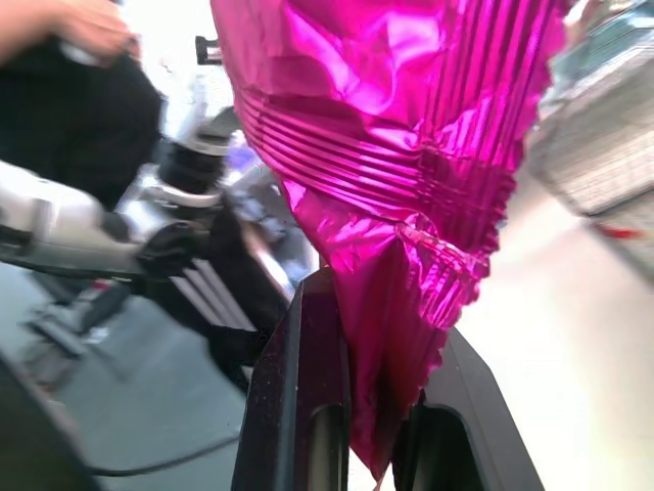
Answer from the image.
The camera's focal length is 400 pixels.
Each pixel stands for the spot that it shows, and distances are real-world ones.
| the point at (638, 128) distance from the point at (134, 230) | 18.4 in |
| depth of the point at (370, 188) | 2.5 in |
| d(the point at (467, 388), the point at (380, 295)) | 0.8 in |
| camera-to-point at (380, 295) distance | 2.5 in |
| farther from camera (the point at (638, 128) vs the point at (455, 219)) | the point at (638, 128) |
| range to the point at (49, 249) | 11.7 in |
| the point at (467, 388) depth | 2.5 in |
